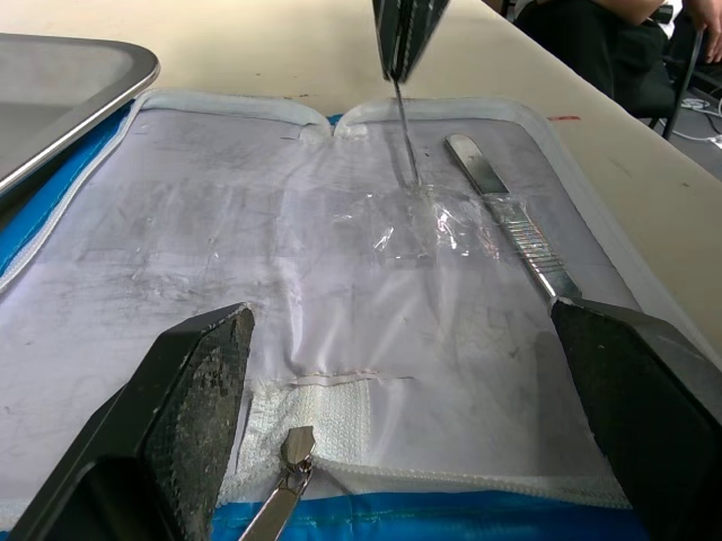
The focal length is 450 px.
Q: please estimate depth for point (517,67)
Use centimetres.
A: approx. 22.9 centimetres
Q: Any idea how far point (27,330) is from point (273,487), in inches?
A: approx. 2.5 inches
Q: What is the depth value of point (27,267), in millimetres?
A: approx. 110 millimetres
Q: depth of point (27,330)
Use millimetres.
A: approx. 96 millimetres
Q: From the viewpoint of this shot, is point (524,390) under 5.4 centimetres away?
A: no
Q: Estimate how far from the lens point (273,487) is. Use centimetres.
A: approx. 7.9 centimetres
